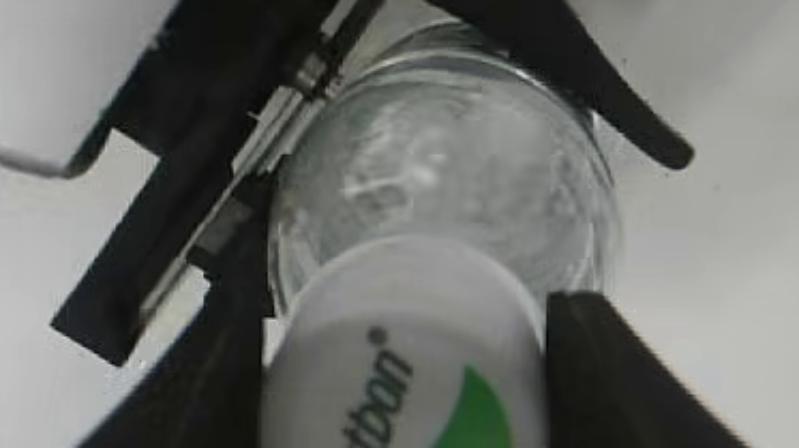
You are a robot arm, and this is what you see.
distance left right from fingers to the bottle at (444, 200)? (Unit: inches) Answer: right by 0.2in
What is the fingertip distance to the white cap at (405, 382)? (Unit: inches) Answer: approx. 1.0in
Along the gripper's forward direction, how far do the fingertips have left to the bottle at (444, 200)? (Unit: inches) Answer: approx. 1.3in
